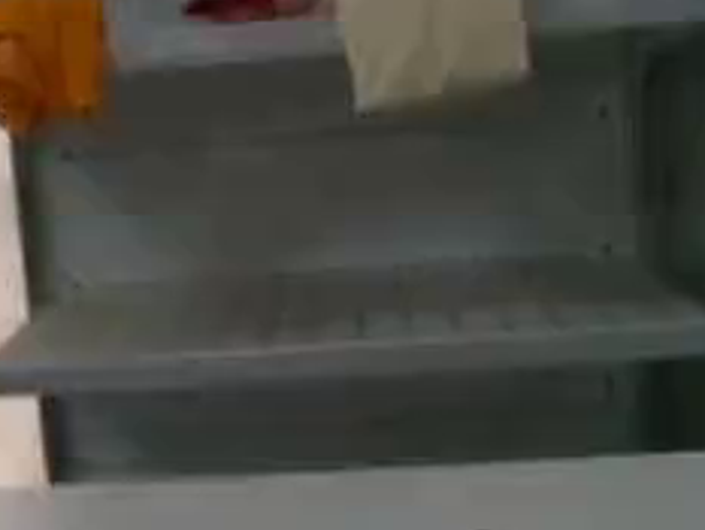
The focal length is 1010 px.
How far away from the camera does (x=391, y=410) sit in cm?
150.7

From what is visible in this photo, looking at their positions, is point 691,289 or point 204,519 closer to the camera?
point 204,519

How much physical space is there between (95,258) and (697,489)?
111.5 cm

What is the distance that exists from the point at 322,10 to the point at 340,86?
0.979 feet

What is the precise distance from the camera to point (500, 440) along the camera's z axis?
151.3 centimetres

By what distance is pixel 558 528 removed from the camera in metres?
0.53

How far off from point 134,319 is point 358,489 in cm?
79.5

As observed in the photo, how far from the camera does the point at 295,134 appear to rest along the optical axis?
147.3 cm

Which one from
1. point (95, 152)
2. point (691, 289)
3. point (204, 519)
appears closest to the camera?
point (204, 519)

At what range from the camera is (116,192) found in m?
1.49

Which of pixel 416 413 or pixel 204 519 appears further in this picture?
pixel 416 413

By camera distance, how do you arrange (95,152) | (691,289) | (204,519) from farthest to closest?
(95,152) > (691,289) > (204,519)

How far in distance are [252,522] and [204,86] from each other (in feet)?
3.30

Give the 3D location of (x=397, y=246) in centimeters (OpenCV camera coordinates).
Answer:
(6.3, -2.4, 150.4)

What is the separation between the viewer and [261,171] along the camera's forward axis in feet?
4.86

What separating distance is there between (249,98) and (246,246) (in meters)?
0.22

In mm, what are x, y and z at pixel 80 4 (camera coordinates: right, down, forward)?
(-301, -284, 1105)

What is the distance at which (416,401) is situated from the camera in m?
1.50

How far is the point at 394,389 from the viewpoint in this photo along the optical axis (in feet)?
4.93

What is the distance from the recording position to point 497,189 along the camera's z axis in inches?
58.59

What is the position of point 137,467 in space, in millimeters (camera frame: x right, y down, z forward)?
(-336, 315, 1520)

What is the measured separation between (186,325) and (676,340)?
58.6 centimetres
